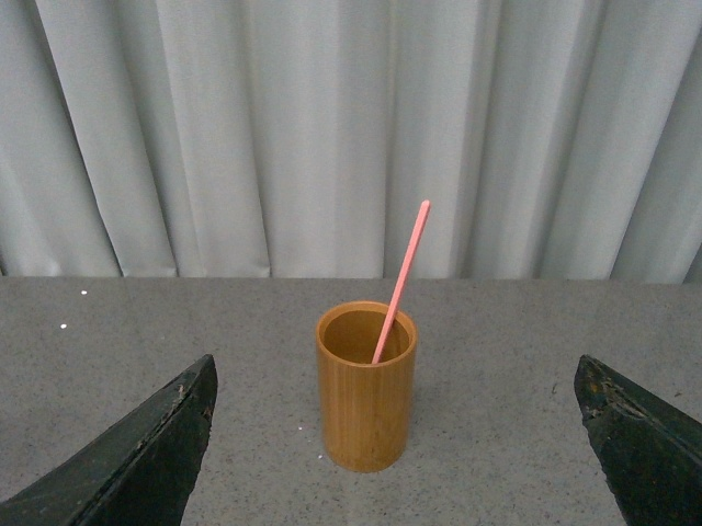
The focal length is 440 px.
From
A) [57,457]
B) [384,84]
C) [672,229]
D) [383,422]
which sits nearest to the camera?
[383,422]

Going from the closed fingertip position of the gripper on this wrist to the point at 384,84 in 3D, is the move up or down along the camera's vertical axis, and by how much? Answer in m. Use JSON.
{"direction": "up", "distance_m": 0.247}

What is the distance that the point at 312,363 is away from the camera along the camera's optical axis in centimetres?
50.4

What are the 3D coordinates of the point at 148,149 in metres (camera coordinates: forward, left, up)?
(0.584, 0.273, 0.160)

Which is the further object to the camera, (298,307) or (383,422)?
(298,307)

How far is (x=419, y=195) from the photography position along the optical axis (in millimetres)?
627

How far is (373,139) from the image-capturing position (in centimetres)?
56.1

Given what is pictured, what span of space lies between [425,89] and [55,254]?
587 millimetres

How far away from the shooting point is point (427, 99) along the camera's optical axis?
55.4cm

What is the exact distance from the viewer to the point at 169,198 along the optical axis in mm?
618

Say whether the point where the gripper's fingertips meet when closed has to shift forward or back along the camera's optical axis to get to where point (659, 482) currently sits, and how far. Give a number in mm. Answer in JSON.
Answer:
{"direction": "back", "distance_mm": 25}

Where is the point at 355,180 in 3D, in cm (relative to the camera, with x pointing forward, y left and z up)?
(58.1, -0.6, 11.7)

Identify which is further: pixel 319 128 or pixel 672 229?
pixel 672 229

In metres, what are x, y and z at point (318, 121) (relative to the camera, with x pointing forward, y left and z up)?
(0.547, 0.041, 0.185)

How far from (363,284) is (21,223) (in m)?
0.509

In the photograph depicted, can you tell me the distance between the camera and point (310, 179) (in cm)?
59.4

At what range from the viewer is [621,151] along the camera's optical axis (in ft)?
1.903

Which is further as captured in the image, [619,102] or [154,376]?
[619,102]

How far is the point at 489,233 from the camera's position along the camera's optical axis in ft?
2.226

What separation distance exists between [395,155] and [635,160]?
31.8 centimetres

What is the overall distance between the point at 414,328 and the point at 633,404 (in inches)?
10.86

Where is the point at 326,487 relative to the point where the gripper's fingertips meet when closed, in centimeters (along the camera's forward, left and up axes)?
(27.2, 2.9, -16.5)

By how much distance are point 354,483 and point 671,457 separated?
1.127 feet

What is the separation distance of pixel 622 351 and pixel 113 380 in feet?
1.950

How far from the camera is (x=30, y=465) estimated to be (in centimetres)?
39.3

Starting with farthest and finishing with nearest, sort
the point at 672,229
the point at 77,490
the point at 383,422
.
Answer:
the point at 672,229, the point at 383,422, the point at 77,490

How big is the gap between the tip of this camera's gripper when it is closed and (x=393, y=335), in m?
0.279
